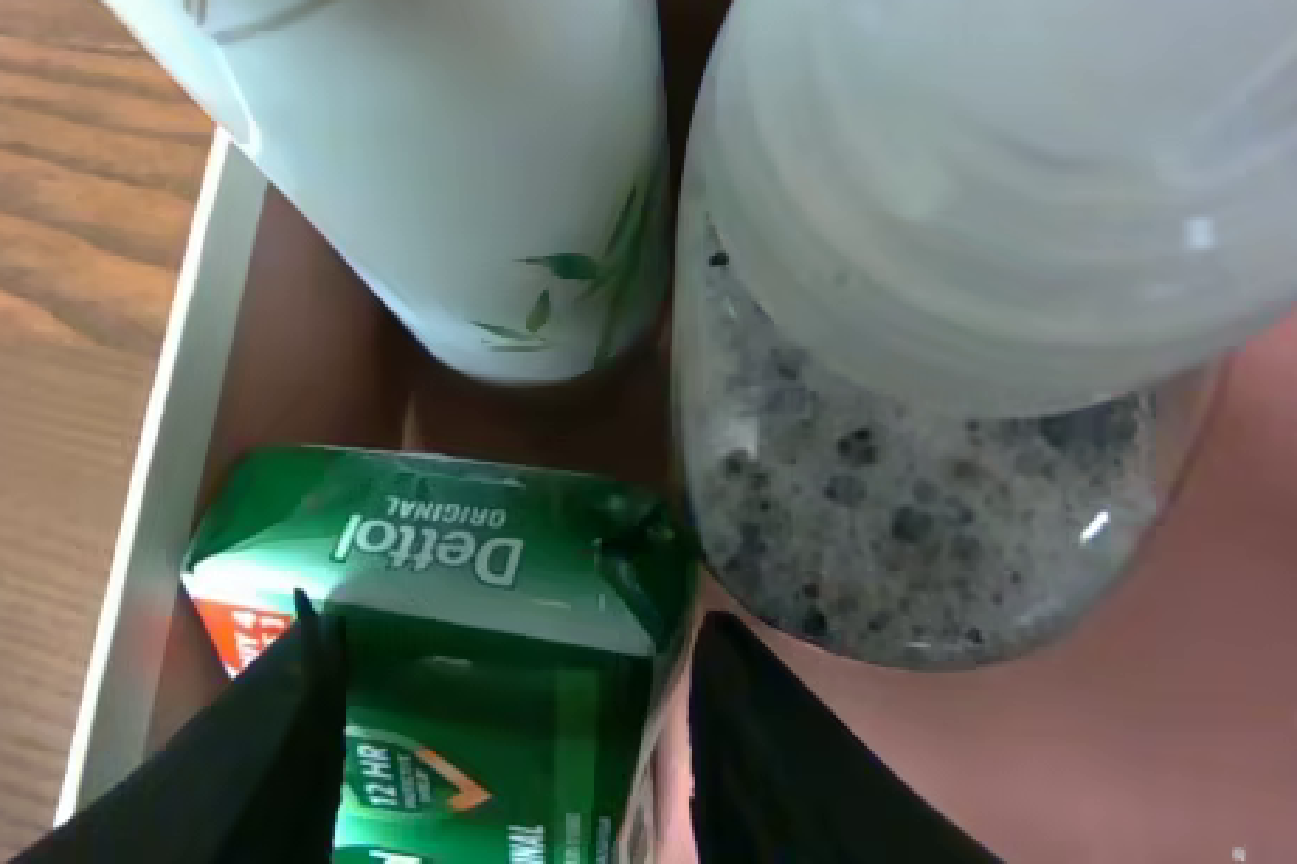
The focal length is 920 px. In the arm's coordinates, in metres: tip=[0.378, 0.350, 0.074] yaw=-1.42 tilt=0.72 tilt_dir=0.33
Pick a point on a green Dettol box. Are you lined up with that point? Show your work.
Green Dettol box: pixel (443, 567)
Where the gripper would land if it went straight down: (515, 688)
Gap right in the image ~ -0.006 m
Gap up in the image ~ 0.012 m
Image right, in the arm's axes = (cos(yaw), sin(yaw)) = (cos(-1.42), sin(-1.42)) = (0.150, -0.989)
Image up, in the arm's axes = (-sin(yaw), cos(yaw)) = (0.989, 0.150)
Move = gap right * image right + gap up * image up = -0.006 * (0.150, -0.989) + 0.012 * (0.989, 0.150) = (0.011, 0.008) m
Goal = tip + move = (0.378, 0.350) + (0.011, 0.008) = (0.389, 0.358) m
Distance to move = sqrt(0.011**2 + 0.008**2) = 0.014 m
Lined up (within 0.02 m)? 0.014 < 0.02, so yes
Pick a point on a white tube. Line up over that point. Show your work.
White tube: pixel (414, 46)
Where the gripper would land if it went straight down: (515, 688)
Gap right in the image ~ 0.001 m
Gap up in the image ~ 0.042 m
Image right, in the arm's axes = (cos(yaw), sin(yaw)) = (cos(-1.42), sin(-1.42)) = (0.150, -0.989)
Image up, in the arm's axes = (-sin(yaw), cos(yaw)) = (0.989, 0.150)
Move = gap right * image right + gap up * image up = 0.001 * (0.150, -0.989) + 0.042 * (0.989, 0.150) = (0.042, 0.005) m
Goal = tip + move = (0.378, 0.350) + (0.042, 0.005) = (0.420, 0.355) m
Distance to move = sqrt(0.042**2 + 0.005**2) = 0.042 m
Lined up already (within 0.02 m)? 0.042 >= 0.02, so no
